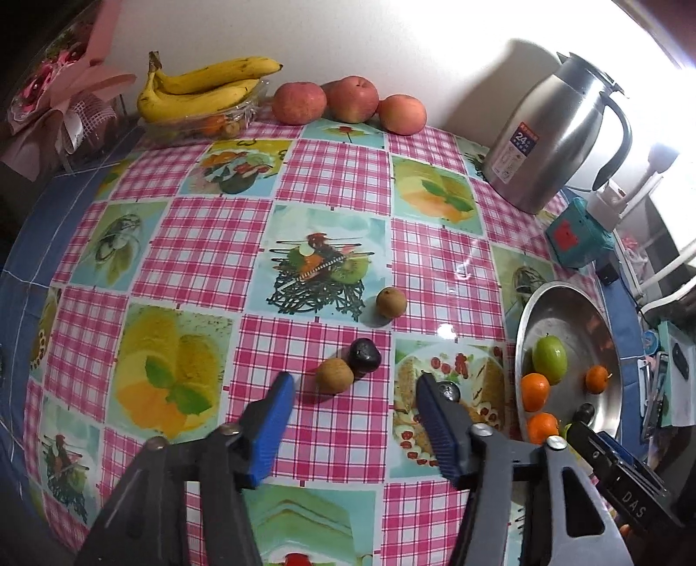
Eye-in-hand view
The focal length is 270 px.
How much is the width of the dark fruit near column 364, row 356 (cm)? about 2.4 centimeters
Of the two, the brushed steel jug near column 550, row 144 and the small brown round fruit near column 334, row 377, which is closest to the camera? the small brown round fruit
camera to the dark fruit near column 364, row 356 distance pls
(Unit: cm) about 18.2 centimeters
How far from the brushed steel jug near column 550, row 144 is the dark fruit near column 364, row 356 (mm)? about 345 millimeters
